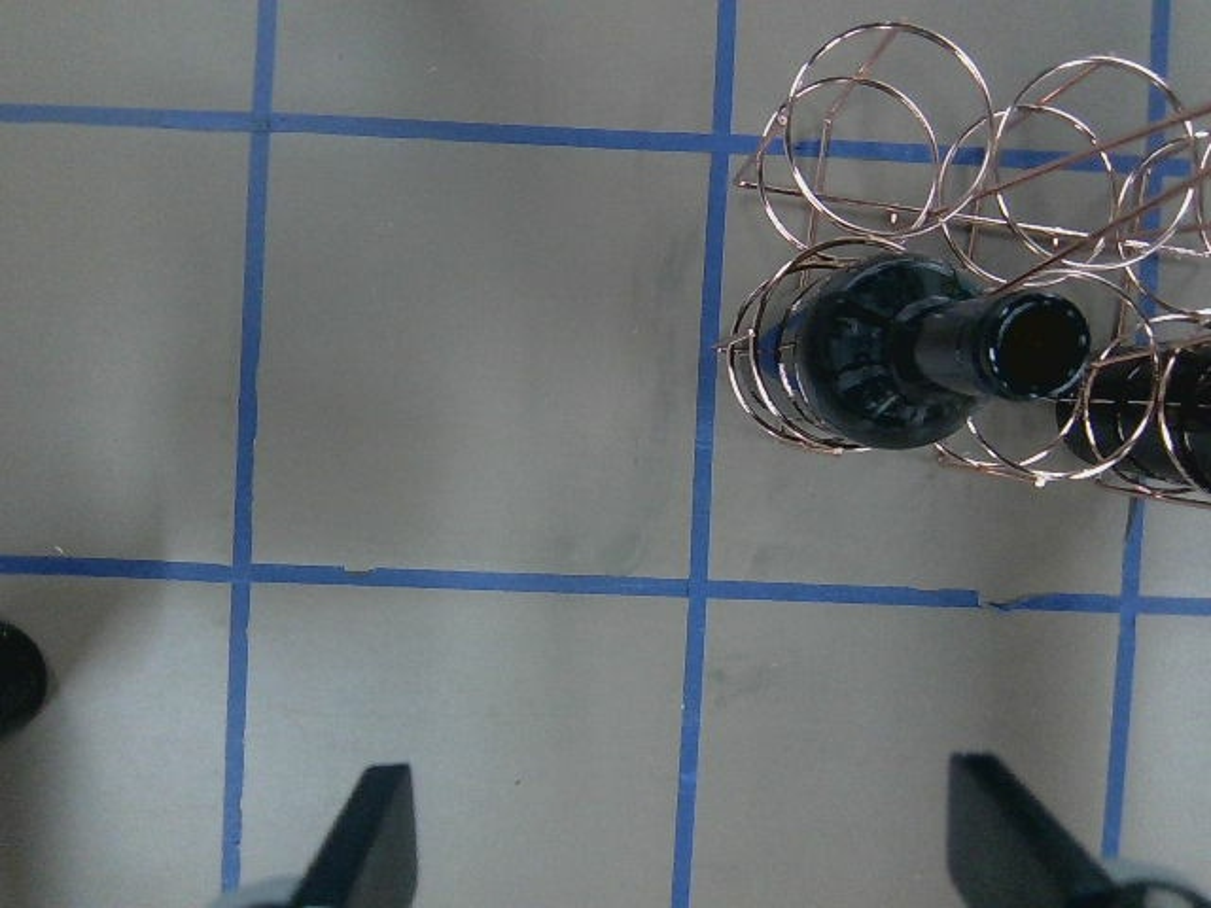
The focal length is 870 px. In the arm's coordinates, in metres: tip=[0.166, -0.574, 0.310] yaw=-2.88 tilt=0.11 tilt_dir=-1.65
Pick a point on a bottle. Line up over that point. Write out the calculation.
Bottle: at (897, 345)
Spot straight below the gripper: (613, 568)
Gap right in the image ≈ 0.085 m
Gap up in the image ≈ 0.093 m
Image right, in the arm's axes = (cos(yaw), sin(yaw)) = (cos(-2.88), sin(-2.88)) = (-0.966, -0.259)
Image up, in the arm's axes = (-sin(yaw), cos(yaw)) = (0.259, -0.966)
Move = gap right * image right + gap up * image up = 0.085 * (-0.966, -0.259) + 0.093 * (0.259, -0.966) = (-0.058, -0.112) m
New position = tip + move = (0.166, -0.574) + (-0.058, -0.112) = (0.108, -0.686) m
Distance to move = sqrt((-0.058)^2 + (-0.112)^2) = 0.126 m
Lined up to begin with (within 0.02 m)? 0.126 >= 0.02, so no
